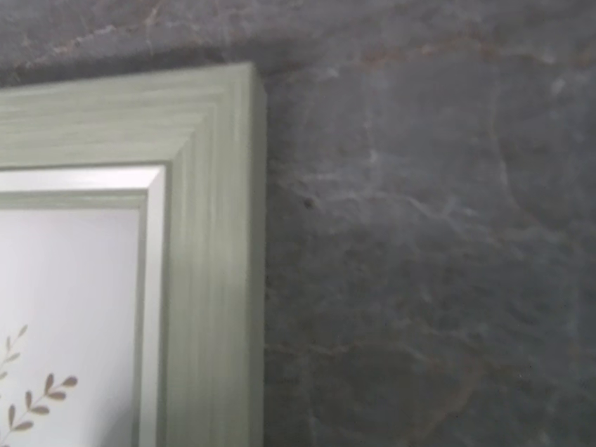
In this image, the depth of the surface at (268, 44) is roughly 10.9cm.
The camera depth at the surface at (280, 376) is 10.3cm.
Along the camera's viewing axis, the surface at (24, 339) is 9.9cm out.
Measured from the camera, the surface at (184, 158) is 9.1cm away.
distance from the surface at (184, 158) to the surface at (268, 44) is roughly 3.5cm
Seen from the camera, the surface at (50, 13) lies at a depth of 11.5cm.
The surface at (371, 220) sits 10.4cm from the camera.
